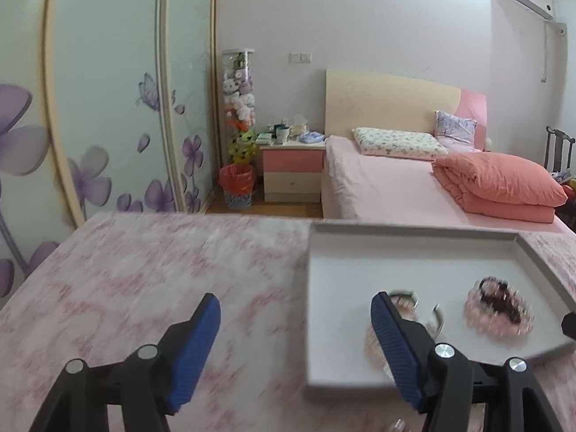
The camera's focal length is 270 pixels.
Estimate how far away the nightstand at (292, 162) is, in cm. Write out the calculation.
Real size ≈ 46.4 cm
Opposite edges: (292, 140), (292, 201)
Apparent size = 201 − 140 = 61 px
Distance = focal length × real size / apparent size = 270 × 46.4 / 61 = 205.4 cm
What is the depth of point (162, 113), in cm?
125.6
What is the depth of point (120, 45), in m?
0.771
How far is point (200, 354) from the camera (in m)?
0.087
